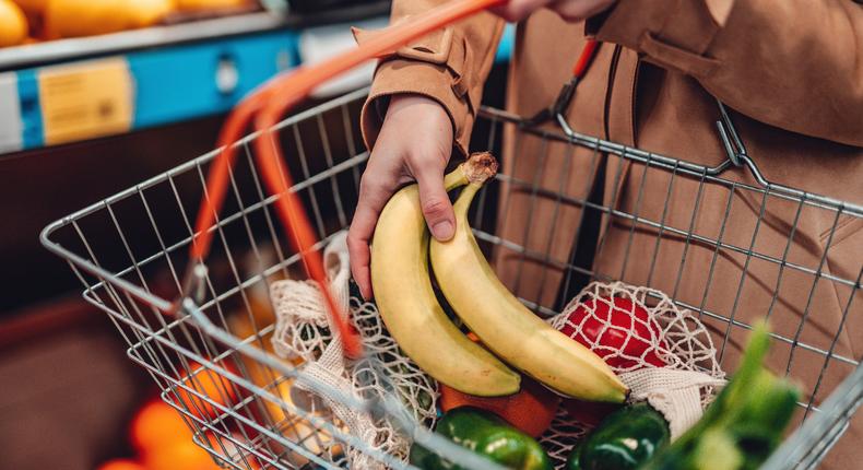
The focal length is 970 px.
What's the camera's distance to the yellow banana @ x=513, y=315? Answer in a sentence.
The distance from the camera to the yellow banana @ x=513, y=315 comes out to 0.687 m.
The yellow banana @ x=513, y=315 width? Answer in a sentence.
The yellow banana @ x=513, y=315 measures 0.039 m across.
How long is the bunch of bananas @ x=470, y=306 from one end to the other? Answer in a sentence.
The real-world length of the bunch of bananas @ x=470, y=306 comes to approximately 0.215 m.
How much does the orange fruit @ x=511, y=407 measure along its longest side? Answer in a sentence.
In real life, the orange fruit @ x=511, y=407 is about 0.083 m long.
